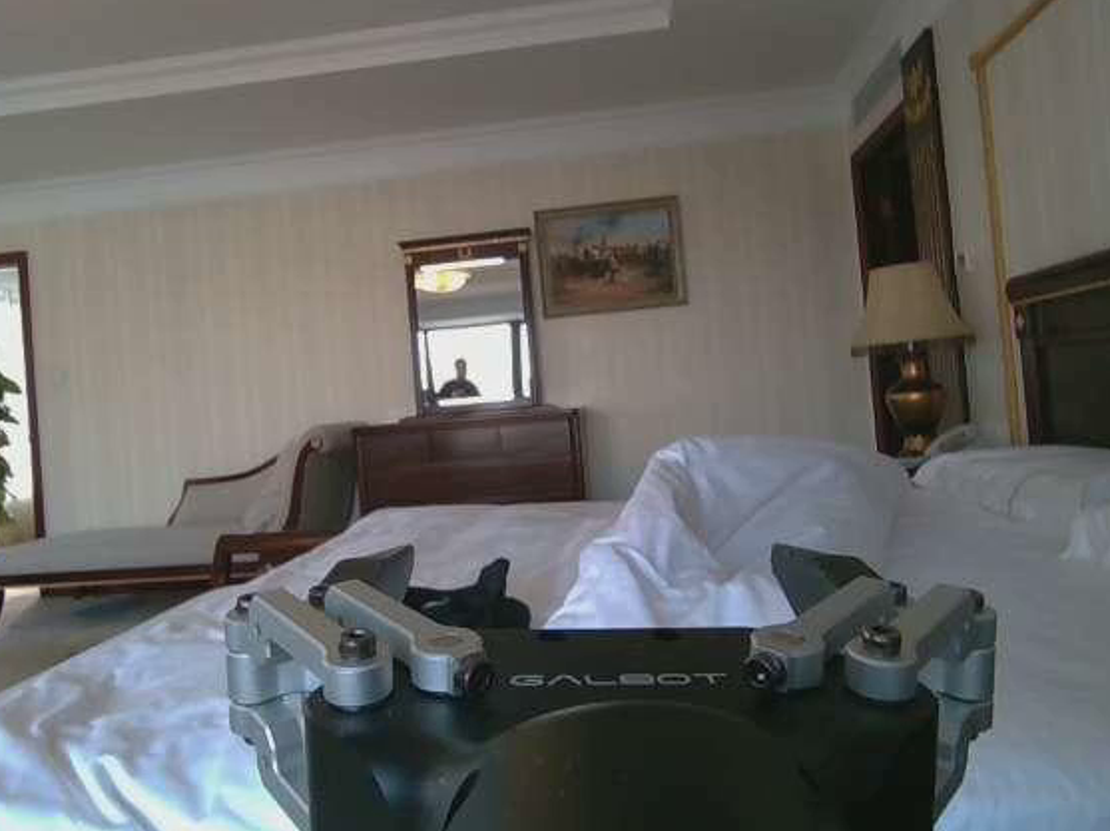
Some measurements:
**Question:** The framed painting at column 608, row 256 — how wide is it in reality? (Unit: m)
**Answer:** 0.752 metres

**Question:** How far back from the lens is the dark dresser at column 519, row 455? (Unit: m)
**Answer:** 3.836 metres

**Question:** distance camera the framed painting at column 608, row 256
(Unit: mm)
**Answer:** 4258 millimetres

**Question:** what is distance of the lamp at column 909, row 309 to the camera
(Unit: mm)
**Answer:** 2796 millimetres

